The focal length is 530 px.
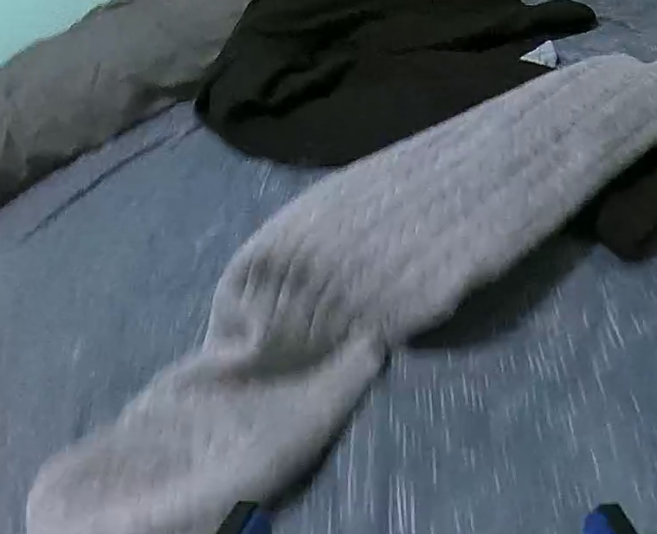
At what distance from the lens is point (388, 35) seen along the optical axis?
46.0 cm

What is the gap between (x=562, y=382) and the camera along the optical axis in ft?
0.641

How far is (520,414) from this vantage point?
0.193 metres

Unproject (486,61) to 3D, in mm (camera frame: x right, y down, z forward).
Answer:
(117, -170, 395)

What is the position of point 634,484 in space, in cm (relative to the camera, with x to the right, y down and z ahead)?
(10.5, 7.3, 15.1)

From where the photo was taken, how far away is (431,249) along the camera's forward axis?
0.215 m

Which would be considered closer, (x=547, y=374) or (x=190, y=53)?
(x=547, y=374)

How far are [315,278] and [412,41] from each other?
313mm

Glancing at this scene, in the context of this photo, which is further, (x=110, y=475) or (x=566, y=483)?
(x=110, y=475)

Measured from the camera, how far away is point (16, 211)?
2.436 feet

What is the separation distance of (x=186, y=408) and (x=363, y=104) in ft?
0.885

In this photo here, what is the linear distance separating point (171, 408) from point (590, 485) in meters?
0.175

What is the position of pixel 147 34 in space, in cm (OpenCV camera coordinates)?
(-25.7, -32.6, 66.0)

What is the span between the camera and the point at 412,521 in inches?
7.10

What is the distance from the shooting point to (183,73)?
0.644 metres

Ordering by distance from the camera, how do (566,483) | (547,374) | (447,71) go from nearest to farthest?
(566,483) → (547,374) → (447,71)

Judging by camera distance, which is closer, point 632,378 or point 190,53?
point 632,378

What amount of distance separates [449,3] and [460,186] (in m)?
0.353

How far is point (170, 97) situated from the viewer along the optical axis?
672mm

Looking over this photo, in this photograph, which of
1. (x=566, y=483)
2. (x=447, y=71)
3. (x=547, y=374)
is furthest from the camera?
(x=447, y=71)

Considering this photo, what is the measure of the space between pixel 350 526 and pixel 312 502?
0.071ft

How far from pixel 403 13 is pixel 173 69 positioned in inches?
12.30

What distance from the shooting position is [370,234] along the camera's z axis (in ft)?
0.732
